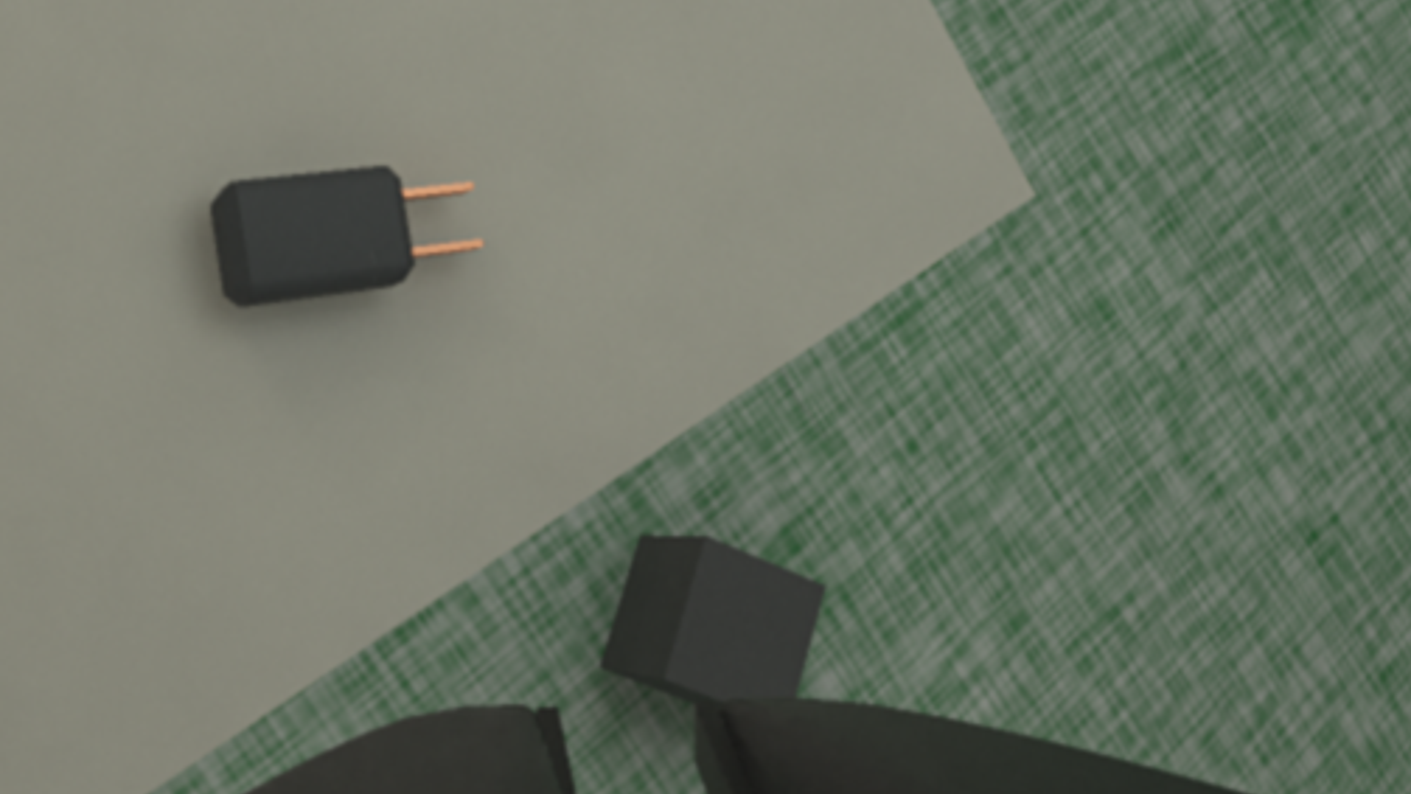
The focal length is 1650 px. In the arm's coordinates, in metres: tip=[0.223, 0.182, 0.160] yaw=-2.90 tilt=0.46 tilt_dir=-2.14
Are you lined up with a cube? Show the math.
Cube: pixel (711, 621)
Spot straight below the gripper: (142, 611)
Gap right in the picture: about 0.112 m
Gap up in the picture: about -0.006 m
Picture right, in the arm's axes = (cos(yaw), sin(yaw)) = (cos(-2.90), sin(-2.90)) = (-0.971, -0.239)
Picture up, in the arm's axes = (-sin(yaw), cos(yaw)) = (0.239, -0.971)
Move = gap right * picture right + gap up * picture up = 0.112 * (-0.971, -0.239) + (-0.006) * (0.239, -0.971) = (-0.110, -0.021) m
New position = tip + move = (0.223, 0.182) + (-0.110, -0.021) = (0.113, 0.161) m
Distance to move = sqrt((-0.110)^2 + (-0.021)^2) = 0.112 m
Lined up (within 0.02 m)? 0.112 >= 0.02, so no
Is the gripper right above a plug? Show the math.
Plug: pixel (318, 234)
Spot straight below the gripper: (142, 611)
Gap right in the picture: about 0.033 m
Gap up in the picture: about 0.075 m
Picture right, in the arm's axes = (cos(yaw), sin(yaw)) = (cos(-2.90), sin(-2.90)) = (-0.971, -0.239)
Picture up, in the arm's axes = (-sin(yaw), cos(yaw)) = (0.239, -0.971)
Move = gap right * picture right + gap up * picture up = 0.033 * (-0.971, -0.239) + 0.075 * (0.239, -0.971) = (-0.014, -0.081) m
New position = tip + move = (0.223, 0.182) + (-0.014, -0.081) = (0.209, 0.101) m
Distance to move = sqrt((-0.014)^2 + (-0.081)^2) = 0.082 m
Lined up (within 0.02 m)? 0.082 >= 0.02, so no
